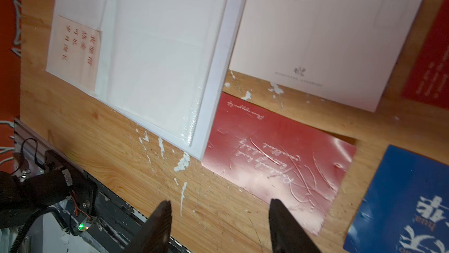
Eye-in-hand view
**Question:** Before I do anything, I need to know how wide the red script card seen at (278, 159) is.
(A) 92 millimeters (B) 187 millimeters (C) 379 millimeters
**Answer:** (A) 92 millimeters

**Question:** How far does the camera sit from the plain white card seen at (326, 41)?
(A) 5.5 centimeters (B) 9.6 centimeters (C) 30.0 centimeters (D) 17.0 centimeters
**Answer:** (D) 17.0 centimeters

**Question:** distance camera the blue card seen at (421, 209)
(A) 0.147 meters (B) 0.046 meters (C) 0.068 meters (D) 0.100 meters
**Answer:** (A) 0.147 meters

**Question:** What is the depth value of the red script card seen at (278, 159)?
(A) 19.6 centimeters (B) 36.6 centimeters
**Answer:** (A) 19.6 centimeters

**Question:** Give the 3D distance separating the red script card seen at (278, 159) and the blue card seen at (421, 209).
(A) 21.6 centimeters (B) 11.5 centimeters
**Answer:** (B) 11.5 centimeters

